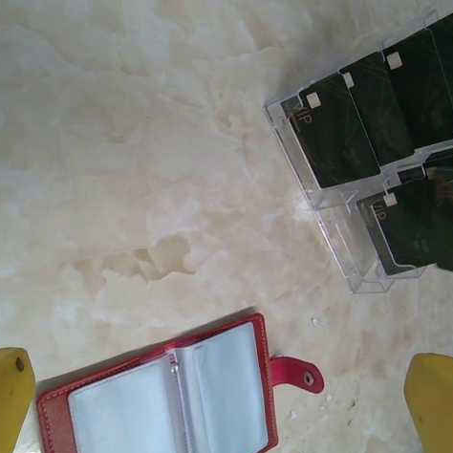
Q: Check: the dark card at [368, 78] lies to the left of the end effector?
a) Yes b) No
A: b) No
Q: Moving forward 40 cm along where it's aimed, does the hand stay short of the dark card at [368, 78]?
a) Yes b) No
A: b) No
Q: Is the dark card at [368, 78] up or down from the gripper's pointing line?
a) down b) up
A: b) up
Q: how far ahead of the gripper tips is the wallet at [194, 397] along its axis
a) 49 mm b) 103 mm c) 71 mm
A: b) 103 mm
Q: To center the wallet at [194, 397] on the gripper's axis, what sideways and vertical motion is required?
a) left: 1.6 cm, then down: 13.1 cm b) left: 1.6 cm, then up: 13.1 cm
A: a) left: 1.6 cm, then down: 13.1 cm
